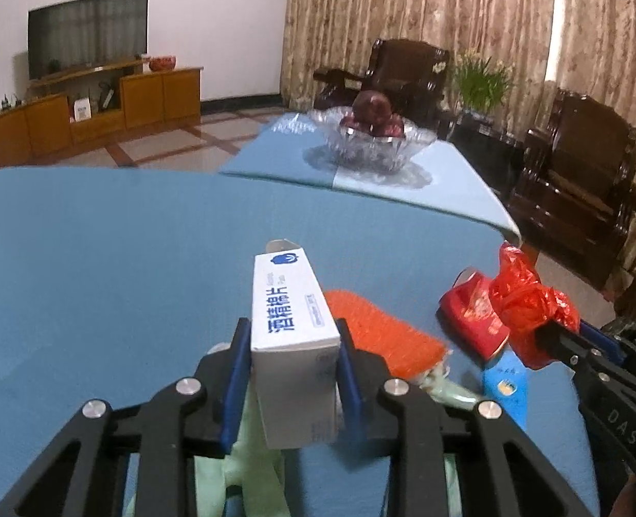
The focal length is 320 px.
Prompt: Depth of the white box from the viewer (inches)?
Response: ~4.3 in

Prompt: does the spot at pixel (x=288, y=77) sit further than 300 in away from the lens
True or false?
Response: false

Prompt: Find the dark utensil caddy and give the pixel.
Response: dark utensil caddy not visible

